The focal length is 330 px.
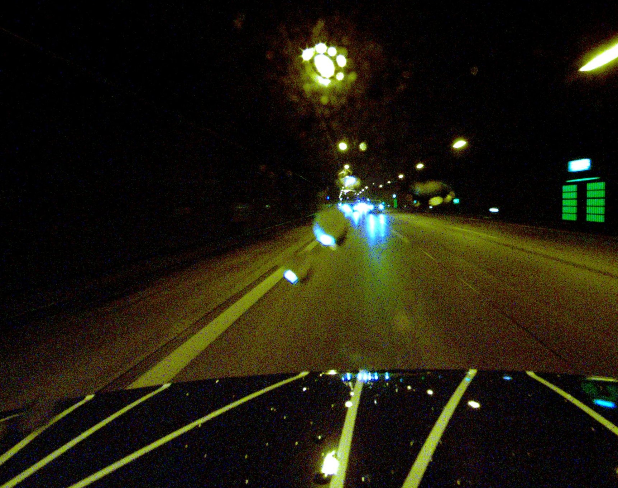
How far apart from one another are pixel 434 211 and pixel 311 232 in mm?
25400

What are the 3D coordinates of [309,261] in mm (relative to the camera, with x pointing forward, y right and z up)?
(9851, 38, -504)

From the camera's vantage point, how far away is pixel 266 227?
66.1ft

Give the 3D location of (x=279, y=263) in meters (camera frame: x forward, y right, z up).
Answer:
(9.77, -0.79, -0.54)

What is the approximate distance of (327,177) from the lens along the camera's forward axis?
45222 mm

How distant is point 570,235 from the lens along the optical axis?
39.0 feet

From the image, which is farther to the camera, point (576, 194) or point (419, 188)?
point (419, 188)

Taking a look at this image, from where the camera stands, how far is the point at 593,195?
12.7 meters

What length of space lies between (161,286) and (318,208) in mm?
42445

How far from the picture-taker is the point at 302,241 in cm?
1508

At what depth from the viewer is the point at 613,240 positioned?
9.79 metres

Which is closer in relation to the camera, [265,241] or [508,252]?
[508,252]

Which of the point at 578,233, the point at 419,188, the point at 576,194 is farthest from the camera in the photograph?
the point at 419,188

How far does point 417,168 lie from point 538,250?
23394 mm

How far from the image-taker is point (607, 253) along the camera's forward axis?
7.87 meters

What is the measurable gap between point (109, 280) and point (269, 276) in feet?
11.1

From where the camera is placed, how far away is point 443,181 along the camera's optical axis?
121 ft

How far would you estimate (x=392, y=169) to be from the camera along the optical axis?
32243 millimetres

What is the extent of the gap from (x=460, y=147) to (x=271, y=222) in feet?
41.7

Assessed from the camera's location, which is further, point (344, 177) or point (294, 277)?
point (344, 177)

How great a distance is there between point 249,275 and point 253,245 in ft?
19.8

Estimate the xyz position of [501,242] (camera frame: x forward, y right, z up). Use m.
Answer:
(11.10, 7.05, 0.01)

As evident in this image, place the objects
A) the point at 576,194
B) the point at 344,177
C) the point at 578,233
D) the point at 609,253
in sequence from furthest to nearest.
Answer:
1. the point at 344,177
2. the point at 576,194
3. the point at 578,233
4. the point at 609,253
